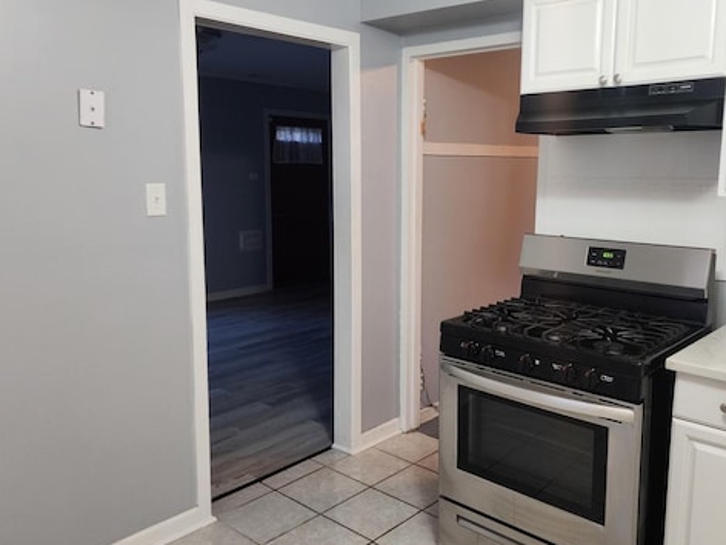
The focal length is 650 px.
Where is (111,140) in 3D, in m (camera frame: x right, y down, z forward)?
(-0.84, -0.44, 2.23)

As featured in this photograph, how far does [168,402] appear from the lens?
2.49 m

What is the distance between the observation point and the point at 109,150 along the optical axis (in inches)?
88.0

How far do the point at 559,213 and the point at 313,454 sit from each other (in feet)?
5.53

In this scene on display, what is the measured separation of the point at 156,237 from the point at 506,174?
2.23m

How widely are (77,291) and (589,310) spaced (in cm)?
182

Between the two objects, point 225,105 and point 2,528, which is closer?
point 2,528

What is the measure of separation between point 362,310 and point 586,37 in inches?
63.5

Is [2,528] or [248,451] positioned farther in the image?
[248,451]

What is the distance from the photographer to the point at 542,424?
6.72 feet

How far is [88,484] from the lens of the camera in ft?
7.55

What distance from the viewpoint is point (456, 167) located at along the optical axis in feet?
11.6

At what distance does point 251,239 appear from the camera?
734 centimetres

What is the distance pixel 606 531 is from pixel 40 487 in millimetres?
1802

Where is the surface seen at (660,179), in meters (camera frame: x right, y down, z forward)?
(1.13, -0.35, 2.38)

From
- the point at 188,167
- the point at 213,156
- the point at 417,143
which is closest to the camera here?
the point at 188,167

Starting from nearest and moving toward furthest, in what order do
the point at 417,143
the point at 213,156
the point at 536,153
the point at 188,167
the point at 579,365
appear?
1. the point at 579,365
2. the point at 188,167
3. the point at 417,143
4. the point at 536,153
5. the point at 213,156

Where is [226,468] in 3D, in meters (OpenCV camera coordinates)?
(-0.64, 0.93, 3.13)

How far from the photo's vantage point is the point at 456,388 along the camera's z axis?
7.45 ft

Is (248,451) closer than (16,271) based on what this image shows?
No

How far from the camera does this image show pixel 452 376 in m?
2.27

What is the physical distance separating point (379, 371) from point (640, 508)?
1.64m

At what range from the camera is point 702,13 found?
1.95 m
